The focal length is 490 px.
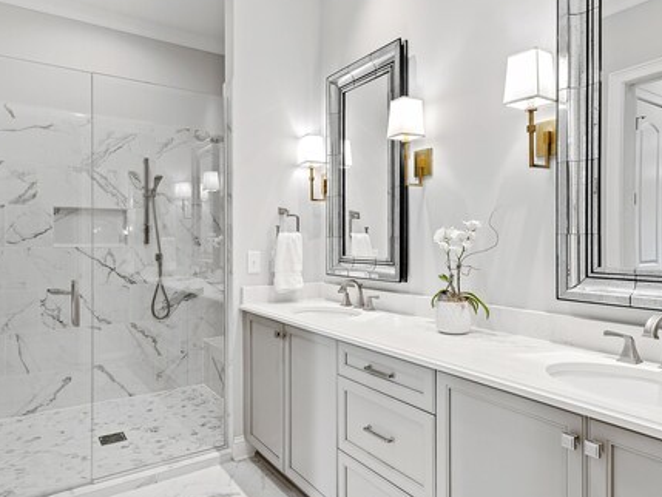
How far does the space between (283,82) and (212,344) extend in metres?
1.60

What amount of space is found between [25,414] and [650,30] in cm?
309

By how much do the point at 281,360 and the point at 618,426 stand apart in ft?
5.10

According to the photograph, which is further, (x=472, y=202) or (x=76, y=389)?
(x=76, y=389)

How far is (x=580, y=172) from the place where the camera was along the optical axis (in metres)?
1.65

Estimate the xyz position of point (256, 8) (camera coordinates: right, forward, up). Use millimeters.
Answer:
(-427, 2838, 1380)

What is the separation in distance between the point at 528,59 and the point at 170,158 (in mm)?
1858

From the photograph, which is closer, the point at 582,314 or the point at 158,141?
the point at 582,314

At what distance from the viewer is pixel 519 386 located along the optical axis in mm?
1202

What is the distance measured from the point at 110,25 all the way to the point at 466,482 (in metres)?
3.72

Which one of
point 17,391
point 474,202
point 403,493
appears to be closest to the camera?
point 403,493

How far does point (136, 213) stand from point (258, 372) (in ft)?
3.50

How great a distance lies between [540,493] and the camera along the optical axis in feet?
3.81

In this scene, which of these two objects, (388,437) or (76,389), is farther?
(76,389)

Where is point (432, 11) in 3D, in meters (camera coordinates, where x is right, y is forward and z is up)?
(0.47, 2.29, 1.10)

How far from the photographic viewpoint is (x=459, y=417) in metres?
1.38

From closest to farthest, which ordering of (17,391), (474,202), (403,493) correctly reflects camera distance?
(403,493), (474,202), (17,391)

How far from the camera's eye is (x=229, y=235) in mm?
2755

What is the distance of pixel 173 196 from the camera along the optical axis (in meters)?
2.70

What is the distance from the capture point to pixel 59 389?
249cm

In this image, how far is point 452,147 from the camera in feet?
7.16

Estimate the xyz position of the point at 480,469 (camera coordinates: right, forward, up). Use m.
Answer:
(0.40, 1.31, -0.60)

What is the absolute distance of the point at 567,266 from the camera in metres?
1.69
